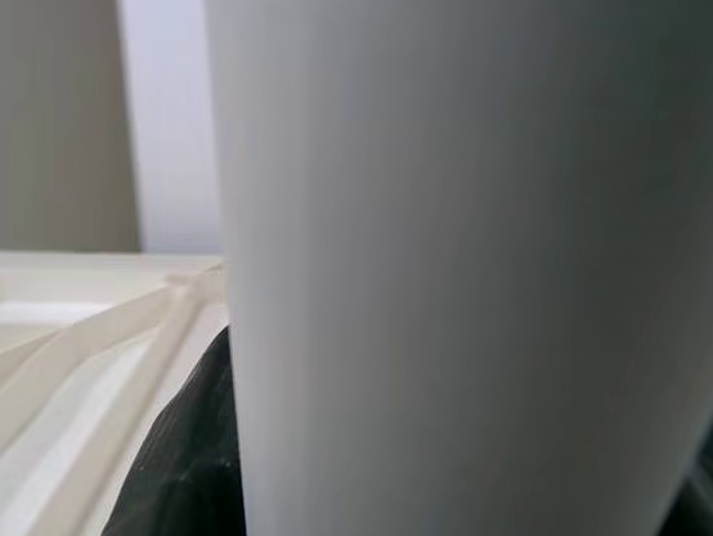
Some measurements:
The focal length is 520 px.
- viewer distance to point (472, 170): 4.2 cm.
- distance from point (210, 361) to point (50, 451): 23.9 cm.
- farther of point (444, 363) and point (115, 425): Point (115, 425).
- point (660, 188) z distance from camera: 4.3 cm.
